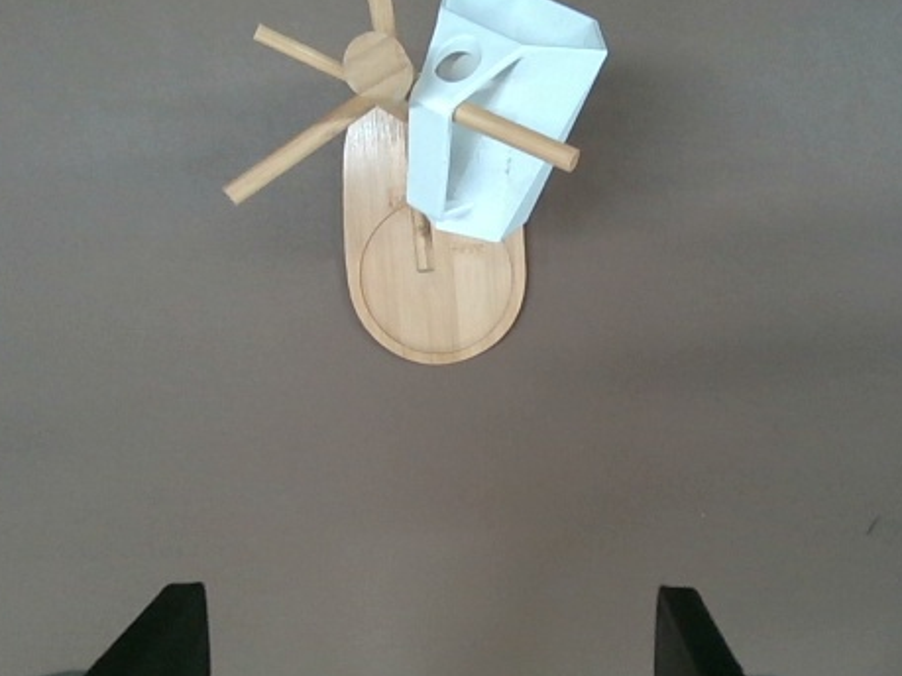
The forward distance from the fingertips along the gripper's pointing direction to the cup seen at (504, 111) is 6.9 in.
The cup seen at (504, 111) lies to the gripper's right.
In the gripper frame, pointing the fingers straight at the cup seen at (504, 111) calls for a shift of 0.8 in to the right and 5.8 in up.
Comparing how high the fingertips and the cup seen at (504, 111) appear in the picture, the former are lower.
